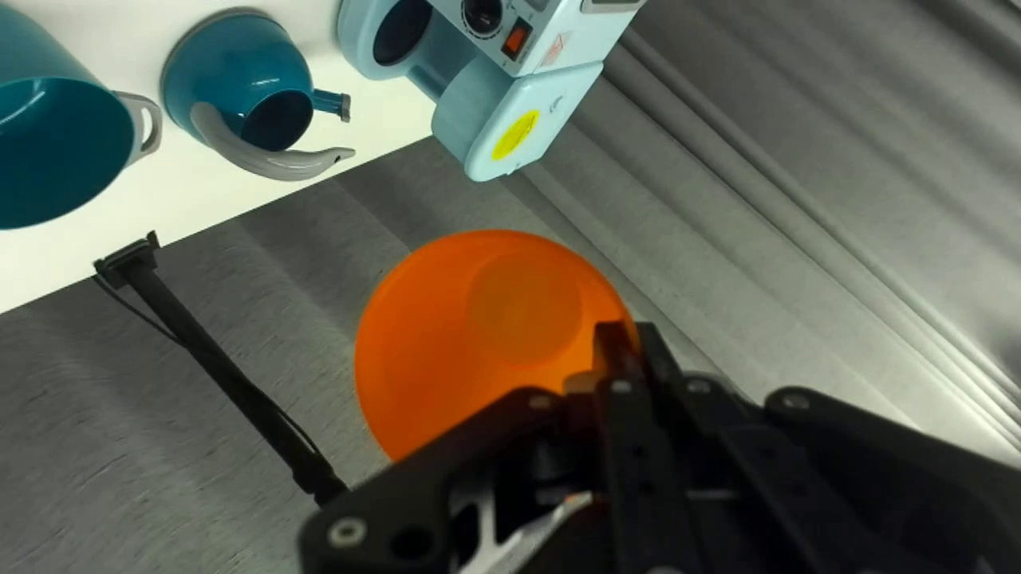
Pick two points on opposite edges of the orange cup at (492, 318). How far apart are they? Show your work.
Actual size ~ 8.0 cm
Edge pixels: (355, 375), (600, 275)
Size in the image = sqrt((600 - 355)**2 + (375 - 275)**2) = 265 px
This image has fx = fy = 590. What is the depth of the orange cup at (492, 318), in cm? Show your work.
Depth = focal length * actual size / size in the image = 590 * 8.0 / 265 = 17.8 cm
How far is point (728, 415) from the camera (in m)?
0.12
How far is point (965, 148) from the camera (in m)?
1.69
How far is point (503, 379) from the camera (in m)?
0.18
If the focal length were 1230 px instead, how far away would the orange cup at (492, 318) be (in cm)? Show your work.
Depth = focal length * actual size / size in the image = 1230 * 8.0 / 265 = 37.1 cm
